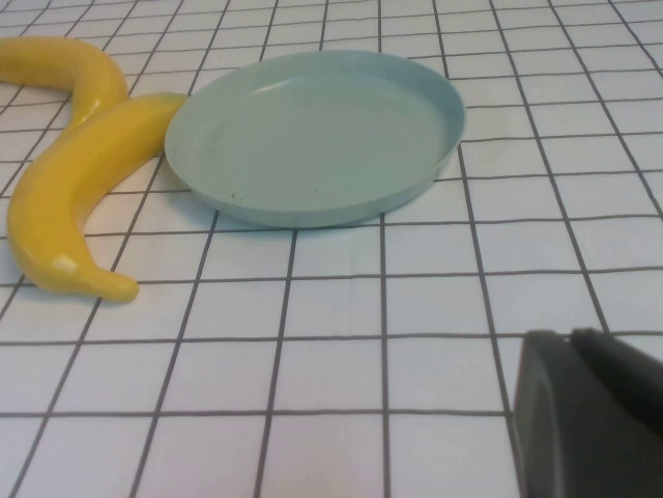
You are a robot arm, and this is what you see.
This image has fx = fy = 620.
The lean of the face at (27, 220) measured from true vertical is 73°.
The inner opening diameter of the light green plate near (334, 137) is 0.176m.
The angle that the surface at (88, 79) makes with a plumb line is 68°.
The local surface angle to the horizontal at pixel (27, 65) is 83°.
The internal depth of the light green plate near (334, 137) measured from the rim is 0.017m.
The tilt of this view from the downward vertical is 48°.
